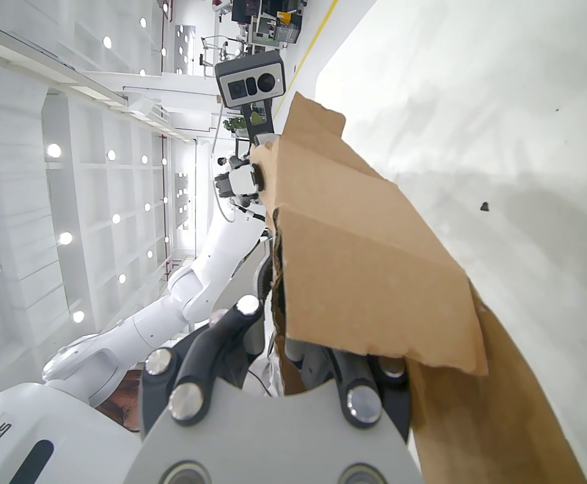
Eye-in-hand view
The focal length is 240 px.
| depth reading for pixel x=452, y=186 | 21 cm |
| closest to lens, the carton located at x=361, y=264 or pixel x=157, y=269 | The carton located at x=361, y=264 |
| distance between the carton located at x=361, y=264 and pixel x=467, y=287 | 4 cm |
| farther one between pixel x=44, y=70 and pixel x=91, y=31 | Pixel x=91, y=31 |
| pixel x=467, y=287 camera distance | 8 cm |
